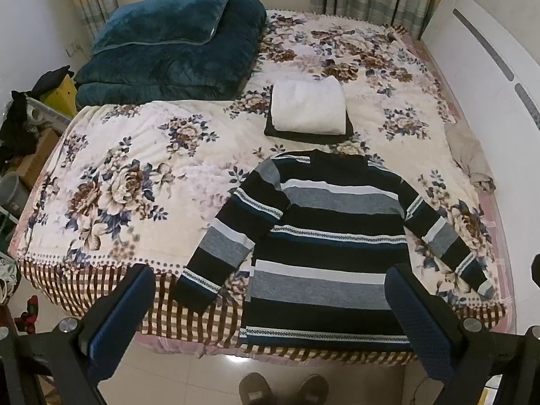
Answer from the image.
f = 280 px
Of the striped sweater near <325, 238> and the folded white garment near <309, 104>, the more distant from the viewpoint is the folded white garment.
Side to side, the width of the folded white garment near <309, 104> is about 24 cm.
The real-world distance between the floral bedspread near <140, 171> and the beige cloth near <471, 157> is approximately 121 cm.
Of the floral bedspread near <140, 171> and the pillow near <164, 19>, the one farther from the camera is the pillow.
